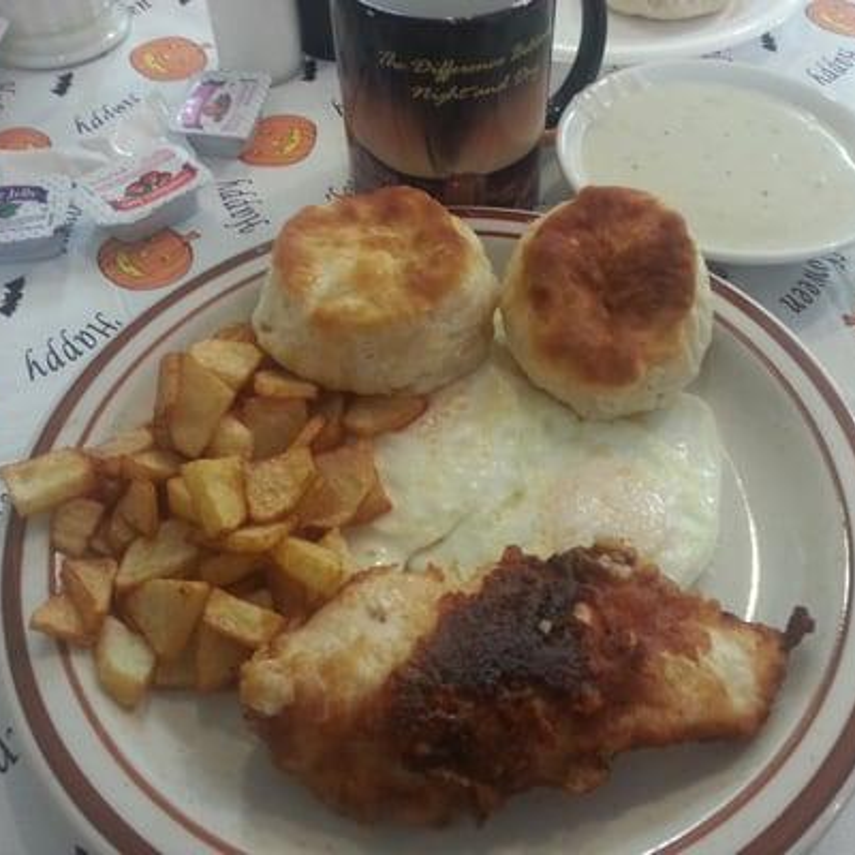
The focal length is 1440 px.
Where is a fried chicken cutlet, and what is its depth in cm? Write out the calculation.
Pixel: (503, 682)
Opposite edges: (246, 712), (811, 627)
Span in the image = √((811 - 246)² + (712 - 627)²) = 571 px
Real span ≈ 14.9 cm
Distance = focal length · real span / span in the image = 1440 · 14.9 / 571 = 37.6 cm
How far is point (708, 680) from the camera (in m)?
0.38
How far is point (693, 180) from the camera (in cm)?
54.4
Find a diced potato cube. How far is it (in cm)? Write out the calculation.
Pixel: (197, 407)
Opposite edges: (189, 456), (204, 366)
Span in the image = √((204 - 189)² + (456 - 366)²) = 91 px
Real span ≈ 2.7 cm
Distance = focal length · real span / span in the image = 1440 · 2.7 / 91 = 42.7 cm
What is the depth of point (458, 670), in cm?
37.3
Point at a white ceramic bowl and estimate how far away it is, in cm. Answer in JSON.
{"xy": [764, 86], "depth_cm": 58.4}
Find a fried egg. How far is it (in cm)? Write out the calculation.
Pixel: (543, 477)
Opposite edges: (381, 477), (719, 477)
Span in the image = 719 - 381 = 338 px
Real span ≈ 10.4 cm
Distance = focal length · real span / span in the image = 1440 · 10.4 / 338 = 44.3 cm
